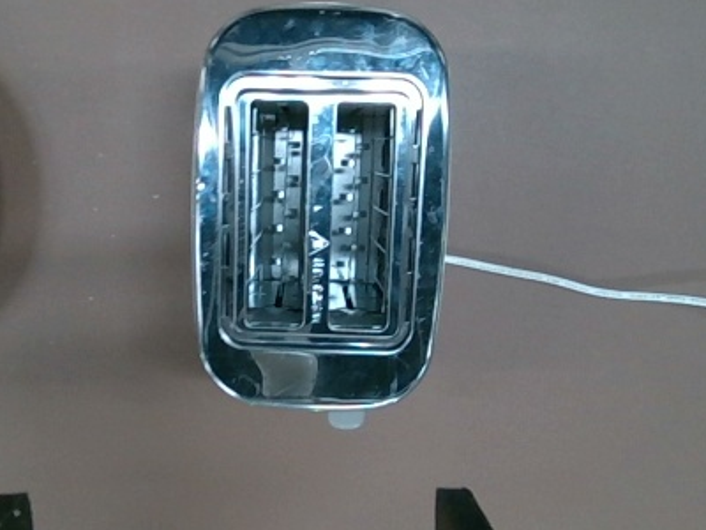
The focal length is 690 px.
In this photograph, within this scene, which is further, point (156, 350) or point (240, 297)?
point (156, 350)

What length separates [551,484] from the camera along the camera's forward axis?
0.650m

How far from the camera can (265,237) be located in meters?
0.476

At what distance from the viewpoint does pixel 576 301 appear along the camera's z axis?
62.2 centimetres

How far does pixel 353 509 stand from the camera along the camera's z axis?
2.109ft

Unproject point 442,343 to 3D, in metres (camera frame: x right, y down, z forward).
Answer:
(0.078, 0.070, 0.621)

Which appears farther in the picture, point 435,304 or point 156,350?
point 156,350

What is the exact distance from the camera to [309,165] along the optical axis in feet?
1.371

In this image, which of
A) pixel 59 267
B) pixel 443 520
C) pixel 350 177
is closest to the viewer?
pixel 443 520

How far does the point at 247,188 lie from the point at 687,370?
44.7 cm

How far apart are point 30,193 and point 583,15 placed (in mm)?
497

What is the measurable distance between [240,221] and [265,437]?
28.0cm

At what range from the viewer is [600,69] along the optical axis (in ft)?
1.939

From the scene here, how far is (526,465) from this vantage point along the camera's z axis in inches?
25.39

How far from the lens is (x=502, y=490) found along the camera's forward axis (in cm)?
64.7

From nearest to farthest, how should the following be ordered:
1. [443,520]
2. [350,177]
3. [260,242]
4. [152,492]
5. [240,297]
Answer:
[443,520] < [240,297] < [260,242] < [350,177] < [152,492]

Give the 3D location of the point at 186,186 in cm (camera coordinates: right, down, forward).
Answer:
(-14.6, -6.9, 58.5)

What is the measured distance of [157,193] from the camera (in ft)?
1.919

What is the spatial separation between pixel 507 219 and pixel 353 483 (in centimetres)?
27.6

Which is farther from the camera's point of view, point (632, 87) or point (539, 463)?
point (539, 463)

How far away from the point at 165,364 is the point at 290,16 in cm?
34.6

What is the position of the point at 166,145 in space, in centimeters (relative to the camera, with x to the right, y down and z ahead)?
(-16.2, -10.4, 57.9)

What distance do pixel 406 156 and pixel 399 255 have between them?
0.061 metres
